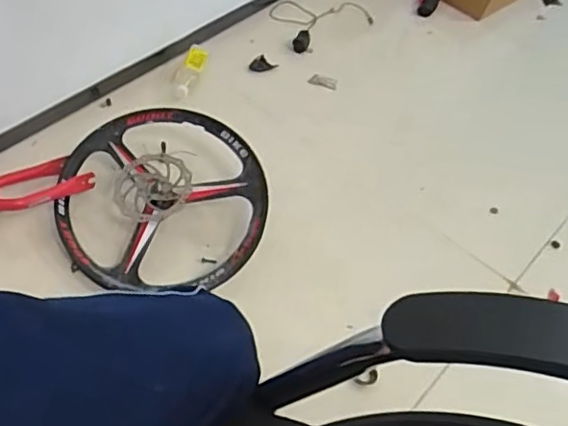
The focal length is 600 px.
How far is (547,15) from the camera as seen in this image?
2.032 metres

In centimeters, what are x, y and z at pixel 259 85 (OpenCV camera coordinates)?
(-7.1, -32.8, 155.4)

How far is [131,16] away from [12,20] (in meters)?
0.579

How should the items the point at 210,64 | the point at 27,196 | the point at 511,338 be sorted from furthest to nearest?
the point at 210,64 > the point at 27,196 > the point at 511,338

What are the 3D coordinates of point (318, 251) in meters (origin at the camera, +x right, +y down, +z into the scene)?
(0.051, 0.067, 1.091)

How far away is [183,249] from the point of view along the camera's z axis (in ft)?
3.915

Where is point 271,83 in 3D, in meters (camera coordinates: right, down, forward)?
(-0.042, -0.335, 1.568)

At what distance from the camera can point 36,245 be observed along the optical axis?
3.588 ft

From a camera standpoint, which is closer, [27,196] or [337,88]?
[27,196]

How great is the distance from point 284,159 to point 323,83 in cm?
32.7

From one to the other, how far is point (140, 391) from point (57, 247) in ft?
2.426

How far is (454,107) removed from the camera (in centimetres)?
162.0

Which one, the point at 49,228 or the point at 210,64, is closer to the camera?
the point at 49,228

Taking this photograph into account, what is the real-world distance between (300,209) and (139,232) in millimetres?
330

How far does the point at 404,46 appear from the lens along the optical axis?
1783 millimetres

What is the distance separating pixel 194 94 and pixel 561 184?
0.841 m

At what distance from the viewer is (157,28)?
169.4 centimetres

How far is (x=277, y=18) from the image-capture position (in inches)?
69.49

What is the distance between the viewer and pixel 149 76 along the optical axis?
1.411 m

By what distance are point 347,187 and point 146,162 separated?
0.454 meters

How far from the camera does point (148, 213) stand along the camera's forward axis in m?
1.096

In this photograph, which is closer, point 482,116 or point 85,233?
point 85,233

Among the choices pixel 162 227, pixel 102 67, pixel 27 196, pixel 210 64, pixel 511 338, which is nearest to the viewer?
pixel 511 338
